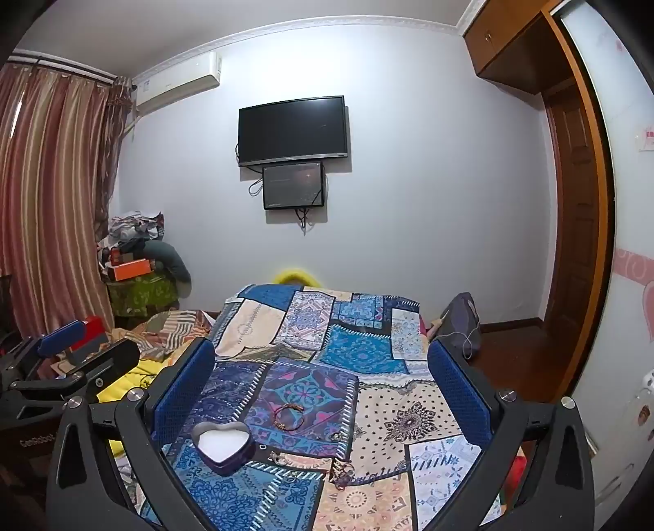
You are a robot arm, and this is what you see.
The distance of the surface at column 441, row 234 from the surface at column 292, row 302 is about 115 centimetres.
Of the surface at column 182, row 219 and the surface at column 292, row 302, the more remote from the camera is the surface at column 182, row 219.
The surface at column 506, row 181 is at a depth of 139 centimetres.
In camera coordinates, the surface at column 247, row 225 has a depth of 170 centimetres.
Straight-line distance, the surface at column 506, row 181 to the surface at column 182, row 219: 247 centimetres.
